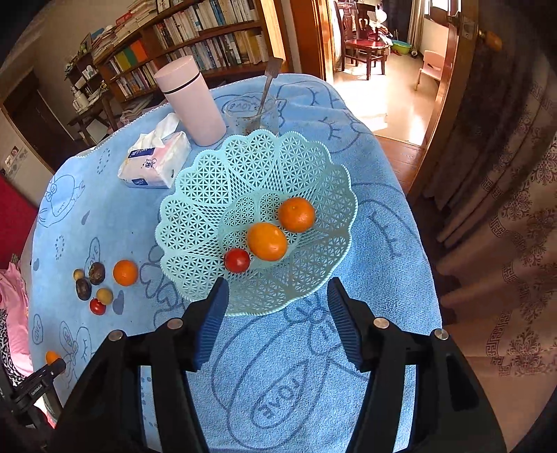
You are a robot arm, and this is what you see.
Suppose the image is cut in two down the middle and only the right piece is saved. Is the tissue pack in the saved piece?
No
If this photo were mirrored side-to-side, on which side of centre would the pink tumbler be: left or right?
Right
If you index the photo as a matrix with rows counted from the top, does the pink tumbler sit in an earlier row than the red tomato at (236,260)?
Yes
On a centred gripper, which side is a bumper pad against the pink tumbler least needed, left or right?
Right
